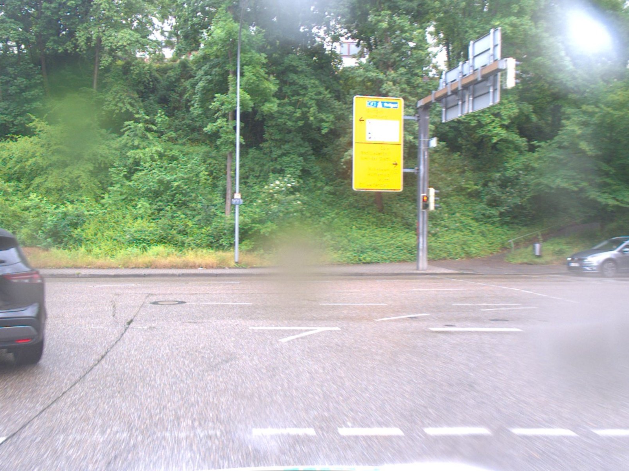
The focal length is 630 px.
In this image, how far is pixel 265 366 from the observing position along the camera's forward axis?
7.28m

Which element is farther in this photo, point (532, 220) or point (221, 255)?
point (532, 220)

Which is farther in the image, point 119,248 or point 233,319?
point 119,248

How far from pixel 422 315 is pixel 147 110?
99.8 ft

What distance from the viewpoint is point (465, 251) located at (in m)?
30.6

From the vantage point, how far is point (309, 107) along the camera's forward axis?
102 ft

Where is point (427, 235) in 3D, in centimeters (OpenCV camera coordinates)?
(543, 0, 3059)

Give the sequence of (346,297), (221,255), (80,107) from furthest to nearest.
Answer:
(80,107), (221,255), (346,297)

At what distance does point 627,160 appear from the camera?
34.7 m

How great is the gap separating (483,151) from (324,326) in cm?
2774

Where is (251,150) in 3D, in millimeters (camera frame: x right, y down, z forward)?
(-3289, -4226, 32865)

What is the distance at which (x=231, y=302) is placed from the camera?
14.1 meters

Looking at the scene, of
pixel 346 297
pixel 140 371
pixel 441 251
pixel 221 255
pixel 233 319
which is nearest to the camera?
pixel 140 371

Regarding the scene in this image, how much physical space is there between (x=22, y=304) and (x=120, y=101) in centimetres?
3142

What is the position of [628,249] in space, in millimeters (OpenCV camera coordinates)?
(11540, 504, 23615)

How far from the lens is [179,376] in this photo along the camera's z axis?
273 inches

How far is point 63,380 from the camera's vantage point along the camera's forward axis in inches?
257

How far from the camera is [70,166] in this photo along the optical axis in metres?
29.3

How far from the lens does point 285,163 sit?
3059cm

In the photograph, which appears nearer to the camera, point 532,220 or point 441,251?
point 441,251

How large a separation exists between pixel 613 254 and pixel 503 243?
8.59m

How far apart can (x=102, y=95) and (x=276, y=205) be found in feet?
44.8

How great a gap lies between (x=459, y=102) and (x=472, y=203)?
11465mm
